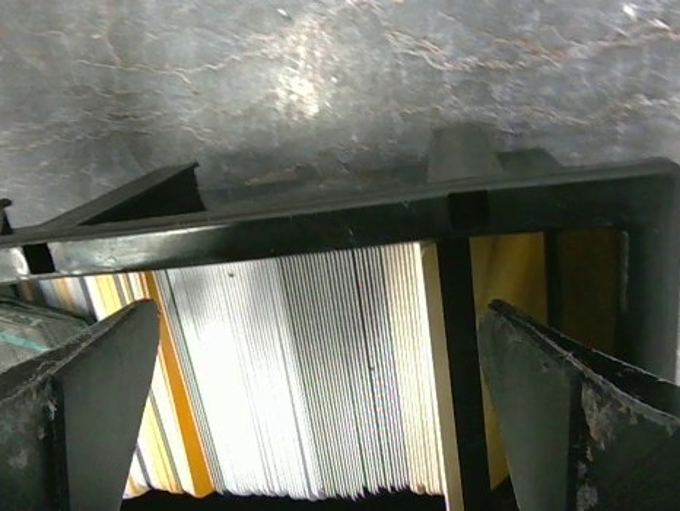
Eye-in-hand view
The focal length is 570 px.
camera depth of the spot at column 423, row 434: 15.6 cm.
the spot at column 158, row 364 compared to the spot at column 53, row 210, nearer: The spot at column 158, row 364.
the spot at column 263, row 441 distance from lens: 17.1 cm.
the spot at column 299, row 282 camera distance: 14.9 cm.
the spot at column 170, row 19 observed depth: 19.0 cm.
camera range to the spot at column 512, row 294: 14.7 cm.
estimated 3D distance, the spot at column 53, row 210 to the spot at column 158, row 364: 10.4 cm.
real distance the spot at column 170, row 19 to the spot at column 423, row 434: 15.5 cm.
